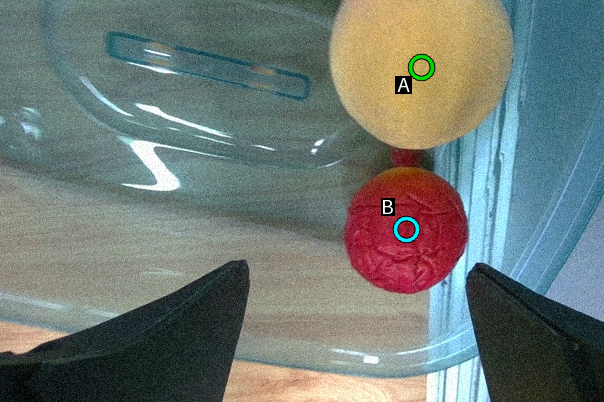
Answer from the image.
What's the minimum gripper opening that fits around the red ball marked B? 2.4 inches
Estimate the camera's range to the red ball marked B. 7.6 inches
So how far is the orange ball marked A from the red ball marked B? 2.9 inches
